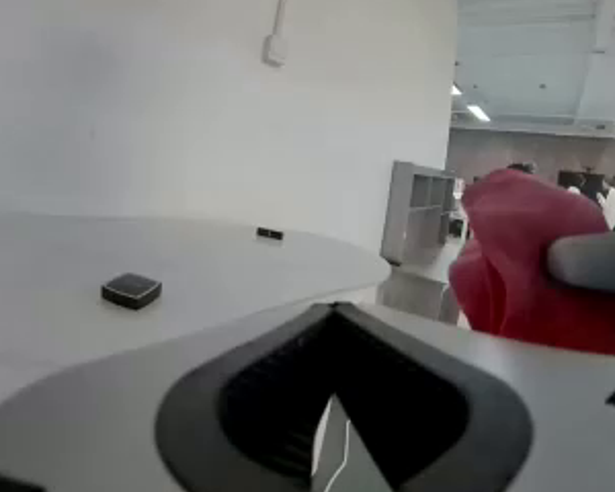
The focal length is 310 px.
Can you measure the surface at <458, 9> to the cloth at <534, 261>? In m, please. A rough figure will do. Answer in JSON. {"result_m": 2.8}
